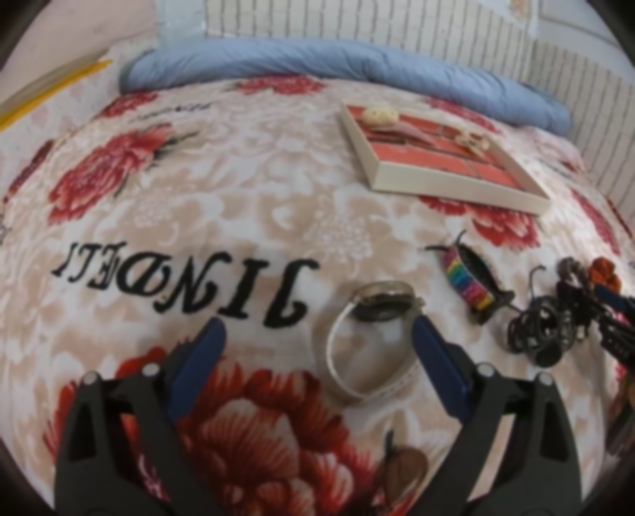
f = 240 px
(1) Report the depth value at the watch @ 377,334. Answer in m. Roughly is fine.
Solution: 0.15 m
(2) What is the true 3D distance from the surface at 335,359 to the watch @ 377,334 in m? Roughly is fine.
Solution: 0.03 m
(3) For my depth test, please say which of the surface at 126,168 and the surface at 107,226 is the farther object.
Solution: the surface at 126,168
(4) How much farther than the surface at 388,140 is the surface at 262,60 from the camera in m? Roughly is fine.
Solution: 0.26 m
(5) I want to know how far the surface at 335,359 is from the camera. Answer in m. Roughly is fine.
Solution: 0.13 m
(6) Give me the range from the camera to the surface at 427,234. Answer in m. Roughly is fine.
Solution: 0.21 m
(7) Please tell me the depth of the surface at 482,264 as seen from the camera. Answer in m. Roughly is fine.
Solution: 0.17 m
